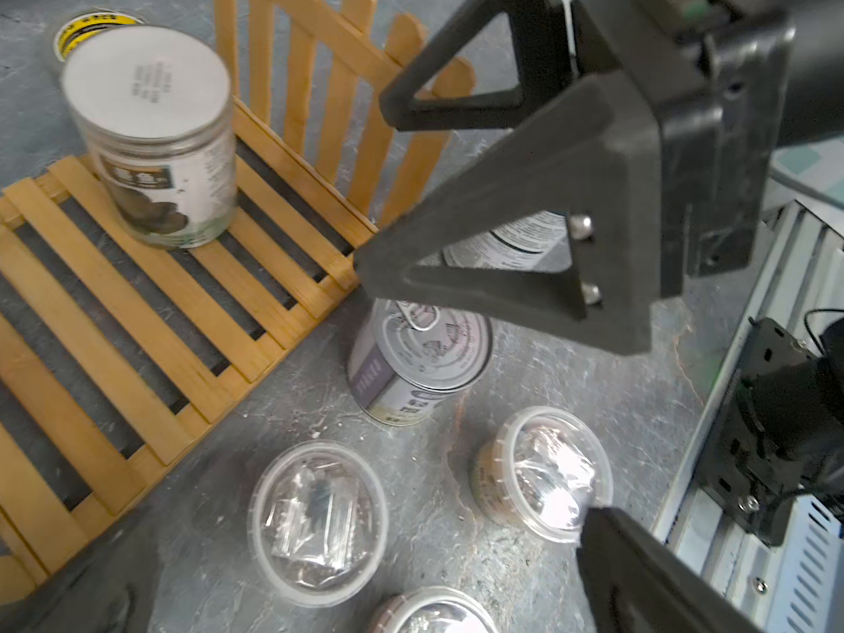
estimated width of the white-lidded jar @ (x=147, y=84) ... 80 mm
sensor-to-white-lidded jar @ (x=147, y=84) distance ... 236 mm
